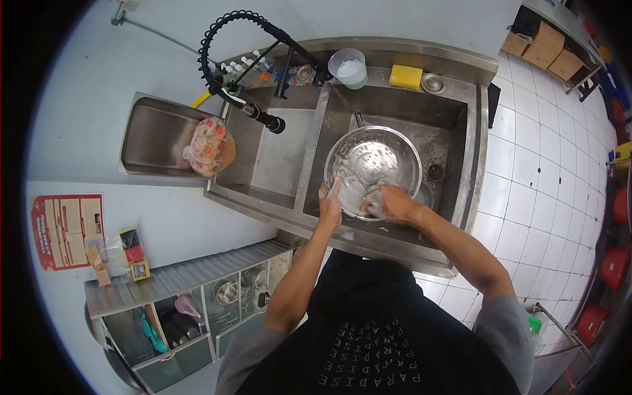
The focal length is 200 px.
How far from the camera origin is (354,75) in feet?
1.976

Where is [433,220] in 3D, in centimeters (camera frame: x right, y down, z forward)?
(21.2, 5.2, 39.7)

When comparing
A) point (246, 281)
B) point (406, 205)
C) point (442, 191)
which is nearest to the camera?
point (406, 205)

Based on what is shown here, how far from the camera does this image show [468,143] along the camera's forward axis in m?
0.532

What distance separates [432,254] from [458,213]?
0.155 meters

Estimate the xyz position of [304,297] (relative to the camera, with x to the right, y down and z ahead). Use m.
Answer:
(-0.071, 0.232, 0.418)

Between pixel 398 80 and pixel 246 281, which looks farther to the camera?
pixel 246 281

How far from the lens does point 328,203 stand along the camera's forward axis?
1.558 ft

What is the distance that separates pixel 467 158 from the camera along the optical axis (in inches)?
21.11

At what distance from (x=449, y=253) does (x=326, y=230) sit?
28.5cm

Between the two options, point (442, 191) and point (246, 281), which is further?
point (246, 281)

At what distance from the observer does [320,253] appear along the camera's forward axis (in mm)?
469

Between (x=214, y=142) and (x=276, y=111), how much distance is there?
0.468m

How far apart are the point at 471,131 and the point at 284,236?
6.094 ft

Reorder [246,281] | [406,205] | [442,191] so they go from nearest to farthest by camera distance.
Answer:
[406,205] < [442,191] < [246,281]

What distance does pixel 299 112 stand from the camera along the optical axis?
42.29 inches

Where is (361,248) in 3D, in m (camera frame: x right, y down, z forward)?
(0.085, 0.172, 0.650)

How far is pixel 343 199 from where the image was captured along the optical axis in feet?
1.743

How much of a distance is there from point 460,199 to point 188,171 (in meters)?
1.227

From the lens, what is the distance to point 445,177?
0.802m

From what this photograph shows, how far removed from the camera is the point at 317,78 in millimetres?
612

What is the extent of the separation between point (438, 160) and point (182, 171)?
1.299 m
